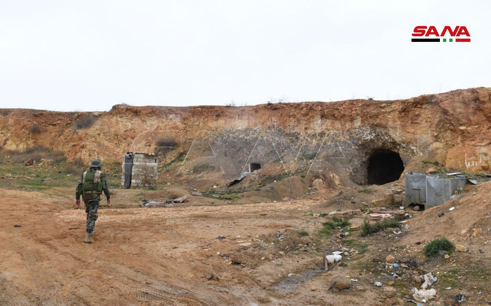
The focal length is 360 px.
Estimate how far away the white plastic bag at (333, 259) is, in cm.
661.3
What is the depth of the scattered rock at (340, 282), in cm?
507.0
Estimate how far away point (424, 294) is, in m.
4.652
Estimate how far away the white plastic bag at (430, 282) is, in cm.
498.4
